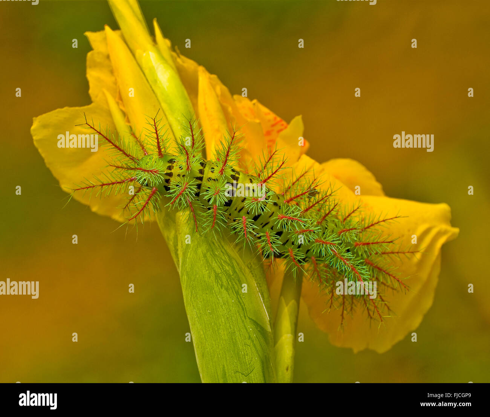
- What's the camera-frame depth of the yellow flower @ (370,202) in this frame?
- about 12.3 centimetres
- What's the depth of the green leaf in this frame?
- about 11.1 centimetres
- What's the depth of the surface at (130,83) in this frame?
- about 11.4 centimetres
